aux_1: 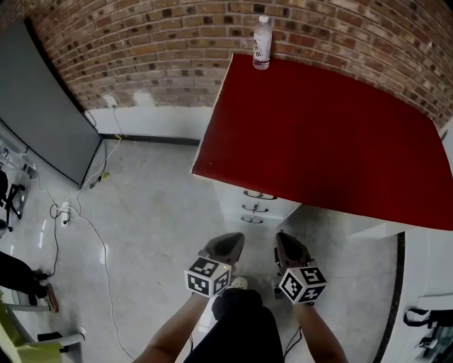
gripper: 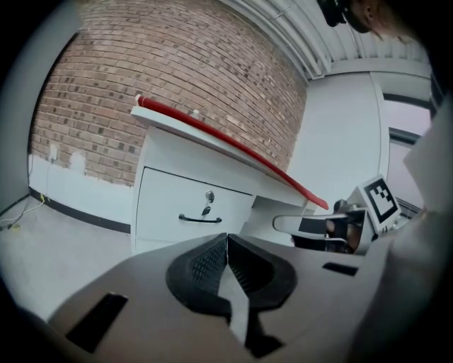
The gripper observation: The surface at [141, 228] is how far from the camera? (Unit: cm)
20.1 cm

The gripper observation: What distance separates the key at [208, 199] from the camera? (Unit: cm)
25.9 cm

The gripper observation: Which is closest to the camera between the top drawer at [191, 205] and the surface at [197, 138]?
the surface at [197, 138]

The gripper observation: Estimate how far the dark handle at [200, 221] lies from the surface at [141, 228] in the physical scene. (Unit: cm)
14.4 cm

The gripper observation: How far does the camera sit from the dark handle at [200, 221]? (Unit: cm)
24.6 cm

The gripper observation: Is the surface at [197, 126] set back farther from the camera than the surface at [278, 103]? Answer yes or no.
no

